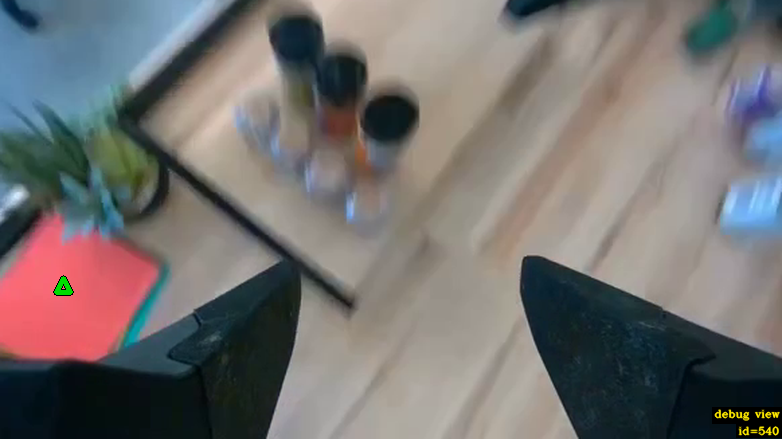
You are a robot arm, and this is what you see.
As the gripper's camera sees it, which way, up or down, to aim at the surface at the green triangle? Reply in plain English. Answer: Going by the hand-eye camera, the hand must shift toward the surface at the green triangle down.
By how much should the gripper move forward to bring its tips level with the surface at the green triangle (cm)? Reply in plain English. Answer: The approach-axis offset between the TCP and the surface at the green triangle is 26.1 centimetres.
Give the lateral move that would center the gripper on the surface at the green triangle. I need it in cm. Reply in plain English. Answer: The left-right offset of the surface at the green triangle with respect to the end effector is 30.1 centimetres to the left.
